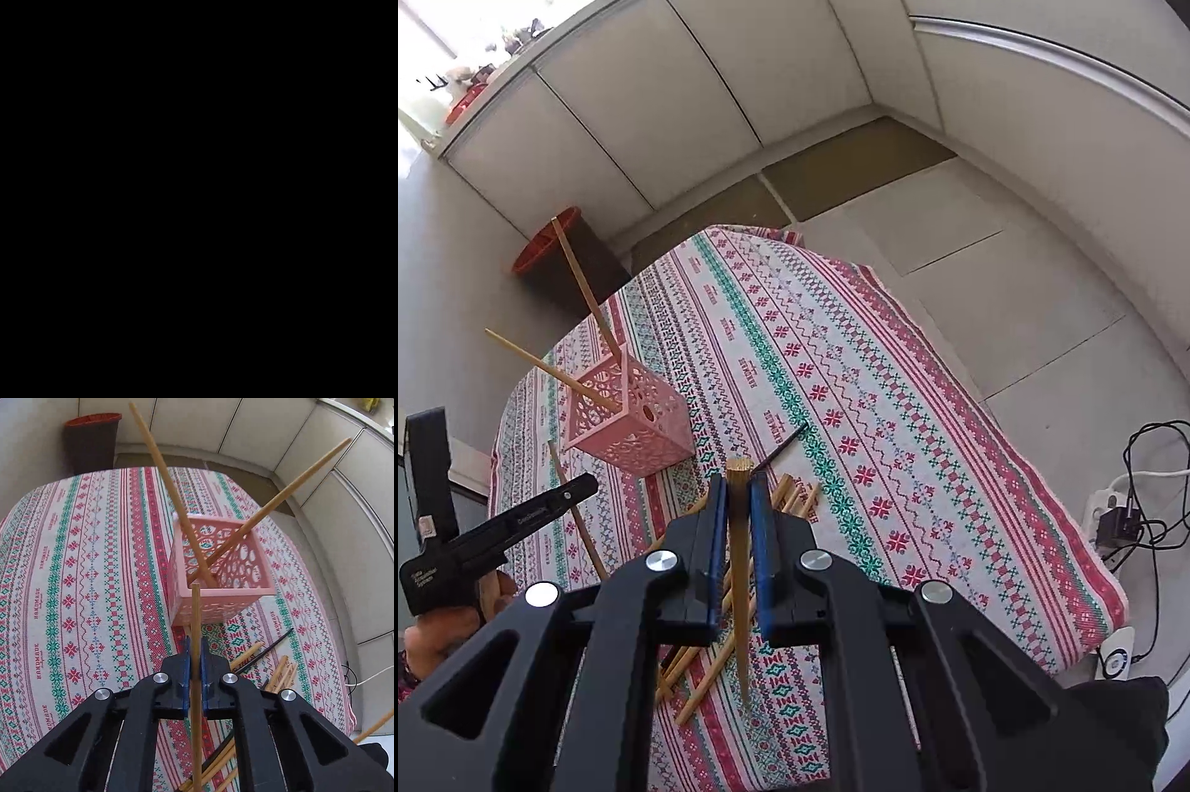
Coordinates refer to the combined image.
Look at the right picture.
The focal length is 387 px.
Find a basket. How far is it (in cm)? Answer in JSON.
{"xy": [632, 424], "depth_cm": 29.9}
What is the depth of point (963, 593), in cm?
19.8
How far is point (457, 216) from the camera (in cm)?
80.4
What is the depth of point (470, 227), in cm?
84.9
